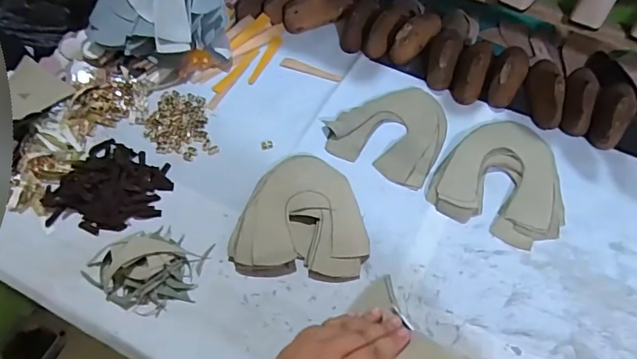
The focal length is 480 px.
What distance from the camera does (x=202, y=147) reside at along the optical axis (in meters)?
0.741

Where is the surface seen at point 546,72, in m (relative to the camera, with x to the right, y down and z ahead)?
(0.356, -0.168, 0.748)

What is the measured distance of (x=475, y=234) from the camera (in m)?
0.645

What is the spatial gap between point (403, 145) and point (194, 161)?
318 millimetres

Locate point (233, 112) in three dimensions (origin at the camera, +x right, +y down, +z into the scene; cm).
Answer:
(-14.0, -10.9, 78.1)

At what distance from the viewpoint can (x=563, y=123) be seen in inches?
28.90

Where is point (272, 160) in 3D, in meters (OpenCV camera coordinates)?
(-0.071, -0.029, 0.727)

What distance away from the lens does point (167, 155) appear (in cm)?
73.3

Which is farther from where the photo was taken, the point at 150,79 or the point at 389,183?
the point at 150,79

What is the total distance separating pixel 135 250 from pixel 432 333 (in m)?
0.385

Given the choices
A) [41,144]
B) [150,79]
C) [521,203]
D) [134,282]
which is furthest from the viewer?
[150,79]

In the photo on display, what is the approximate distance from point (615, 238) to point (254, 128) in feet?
1.756

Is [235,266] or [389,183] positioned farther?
[389,183]

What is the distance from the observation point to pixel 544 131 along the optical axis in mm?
735

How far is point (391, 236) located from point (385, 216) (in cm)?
3.0

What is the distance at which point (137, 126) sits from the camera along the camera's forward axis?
770 millimetres

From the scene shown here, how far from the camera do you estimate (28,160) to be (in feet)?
2.306

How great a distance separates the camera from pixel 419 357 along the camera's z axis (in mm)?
415

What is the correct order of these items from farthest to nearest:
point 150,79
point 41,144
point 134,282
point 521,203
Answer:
1. point 150,79
2. point 41,144
3. point 521,203
4. point 134,282

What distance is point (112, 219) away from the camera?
0.668 metres

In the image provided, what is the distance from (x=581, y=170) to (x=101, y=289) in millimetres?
678

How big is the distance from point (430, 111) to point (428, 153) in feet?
0.276

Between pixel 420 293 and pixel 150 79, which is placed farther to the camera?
pixel 150 79
